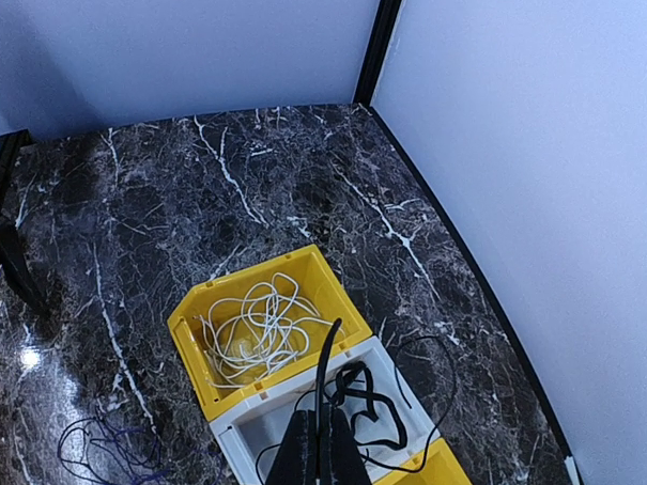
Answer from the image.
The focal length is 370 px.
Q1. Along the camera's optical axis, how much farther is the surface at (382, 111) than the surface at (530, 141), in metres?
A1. Looks like 0.326 m.

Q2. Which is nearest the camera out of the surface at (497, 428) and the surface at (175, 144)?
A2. That's the surface at (497, 428).

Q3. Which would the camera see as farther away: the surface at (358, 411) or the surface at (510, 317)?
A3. The more distant is the surface at (510, 317).

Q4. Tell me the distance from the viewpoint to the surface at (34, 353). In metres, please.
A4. It's roughly 0.328 m from the lens.

